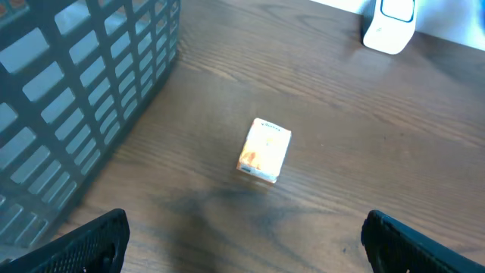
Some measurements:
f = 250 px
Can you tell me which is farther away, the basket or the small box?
The small box.
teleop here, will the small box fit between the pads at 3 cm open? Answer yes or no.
No.
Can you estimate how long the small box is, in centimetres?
About 7.6 cm.
